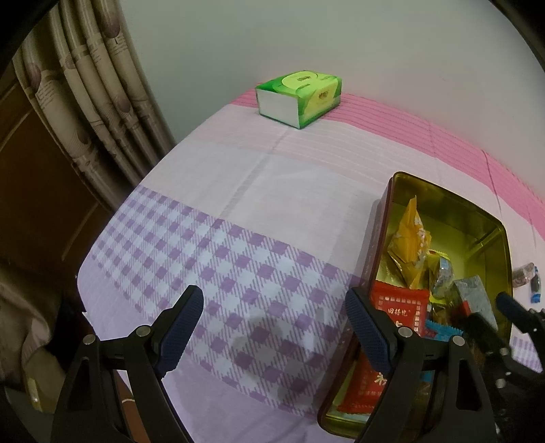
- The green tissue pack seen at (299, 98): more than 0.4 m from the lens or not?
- no
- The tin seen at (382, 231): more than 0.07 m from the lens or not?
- yes
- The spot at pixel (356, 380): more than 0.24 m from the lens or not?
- no
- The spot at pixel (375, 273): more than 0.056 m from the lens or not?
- yes
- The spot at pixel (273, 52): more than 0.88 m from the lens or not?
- no
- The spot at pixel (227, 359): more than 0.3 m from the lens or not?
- no
